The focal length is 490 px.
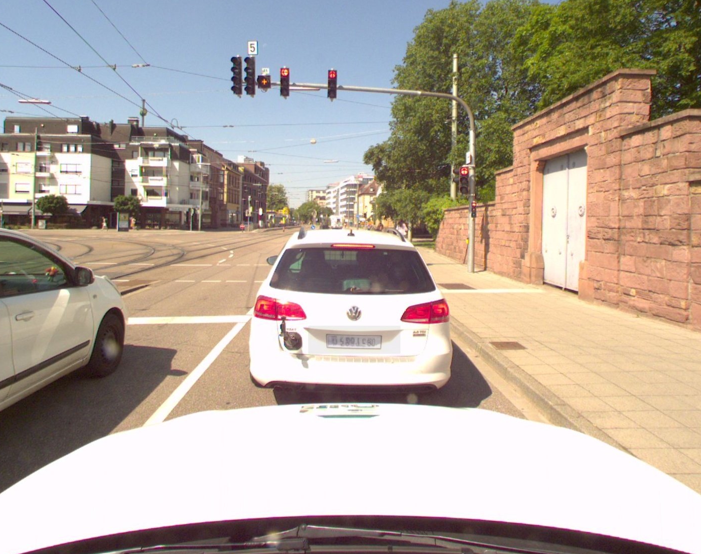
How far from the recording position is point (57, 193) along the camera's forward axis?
6289cm

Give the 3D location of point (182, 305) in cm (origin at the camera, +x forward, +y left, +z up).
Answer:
(885, 305, -49)

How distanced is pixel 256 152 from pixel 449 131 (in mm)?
10910

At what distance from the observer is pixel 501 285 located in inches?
449

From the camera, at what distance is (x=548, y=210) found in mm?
11304

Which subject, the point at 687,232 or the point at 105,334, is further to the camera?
the point at 687,232

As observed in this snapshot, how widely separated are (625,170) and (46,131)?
76.2m

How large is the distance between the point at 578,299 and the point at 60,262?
27.8 ft

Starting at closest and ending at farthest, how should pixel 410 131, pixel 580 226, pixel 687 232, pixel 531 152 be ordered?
pixel 687 232 → pixel 580 226 → pixel 531 152 → pixel 410 131

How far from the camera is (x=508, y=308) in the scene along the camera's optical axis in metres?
8.23

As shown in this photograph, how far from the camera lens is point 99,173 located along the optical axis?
65517 millimetres

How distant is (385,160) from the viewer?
25219 mm

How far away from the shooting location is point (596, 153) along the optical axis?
8.60 metres

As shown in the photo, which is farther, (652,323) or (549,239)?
(549,239)

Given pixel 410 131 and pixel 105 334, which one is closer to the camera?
pixel 105 334

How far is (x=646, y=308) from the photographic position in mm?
7452

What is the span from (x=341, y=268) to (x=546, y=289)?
7.99 m

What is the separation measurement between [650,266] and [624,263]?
632 millimetres

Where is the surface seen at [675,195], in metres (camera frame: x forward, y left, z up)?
(6.69, -4.41, 1.11)

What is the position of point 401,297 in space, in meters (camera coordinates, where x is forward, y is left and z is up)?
(3.82, -0.39, -0.15)

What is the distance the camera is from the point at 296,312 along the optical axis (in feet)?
12.6

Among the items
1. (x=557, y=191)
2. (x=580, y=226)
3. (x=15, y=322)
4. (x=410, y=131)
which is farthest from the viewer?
(x=410, y=131)

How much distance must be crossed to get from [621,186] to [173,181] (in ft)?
227
